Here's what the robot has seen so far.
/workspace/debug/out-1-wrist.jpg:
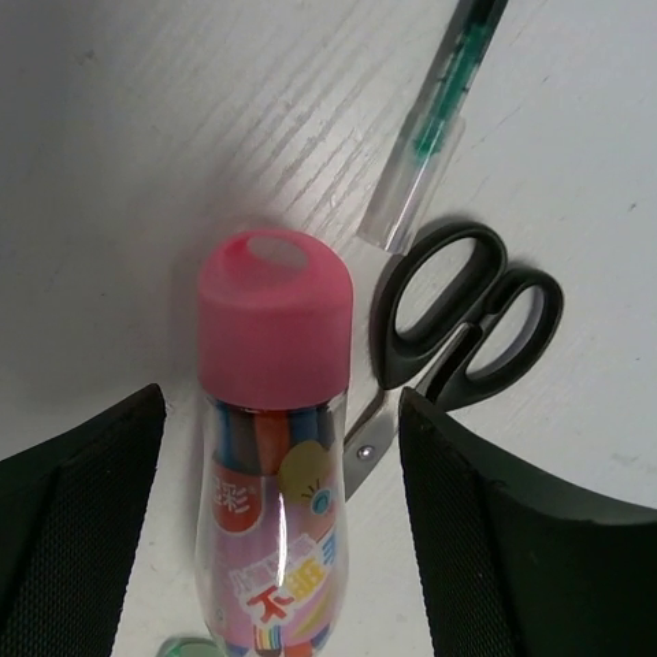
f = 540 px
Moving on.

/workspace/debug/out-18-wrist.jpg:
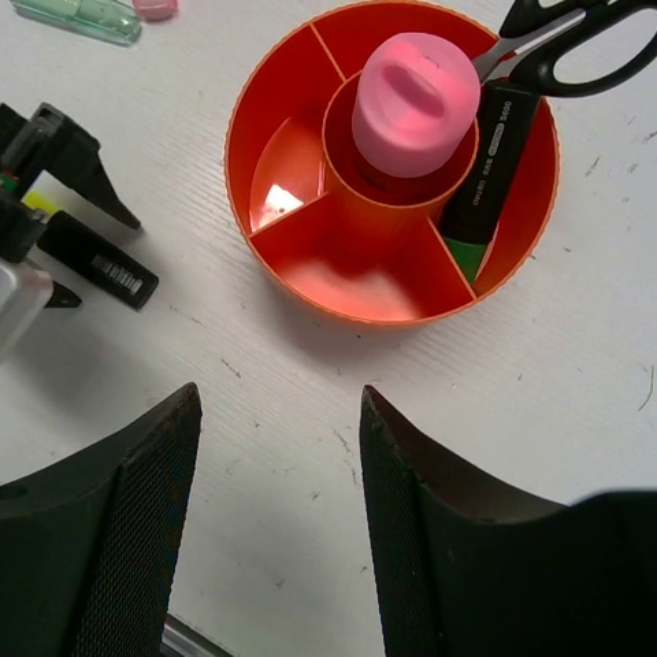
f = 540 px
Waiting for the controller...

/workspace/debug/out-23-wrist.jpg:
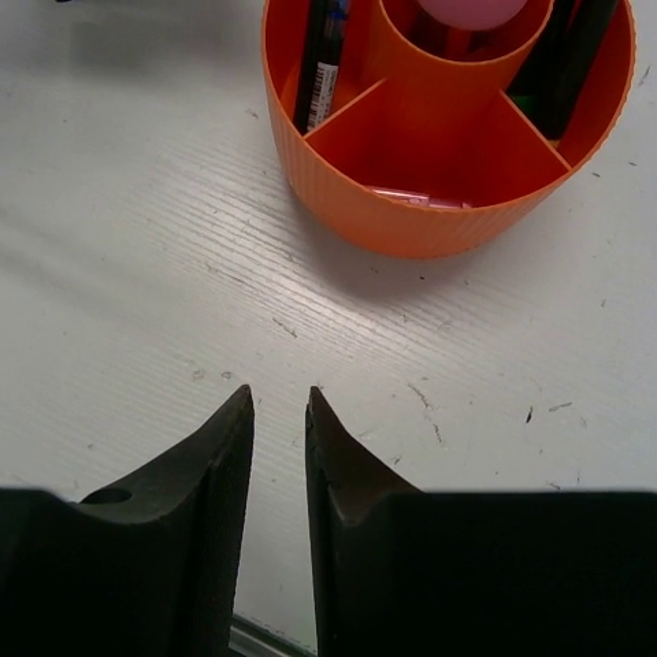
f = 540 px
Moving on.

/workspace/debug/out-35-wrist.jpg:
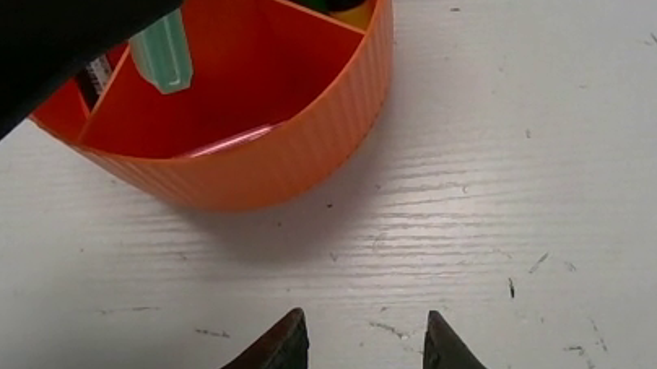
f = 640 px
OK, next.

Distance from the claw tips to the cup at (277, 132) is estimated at 85 millimeters.
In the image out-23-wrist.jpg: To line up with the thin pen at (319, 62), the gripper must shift right.
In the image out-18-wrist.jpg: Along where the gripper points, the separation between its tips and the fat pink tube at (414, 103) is 90 millimeters.
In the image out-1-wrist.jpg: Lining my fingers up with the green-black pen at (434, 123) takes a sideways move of 44 millimeters right.
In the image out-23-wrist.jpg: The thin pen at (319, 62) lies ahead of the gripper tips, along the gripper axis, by 161 millimeters.
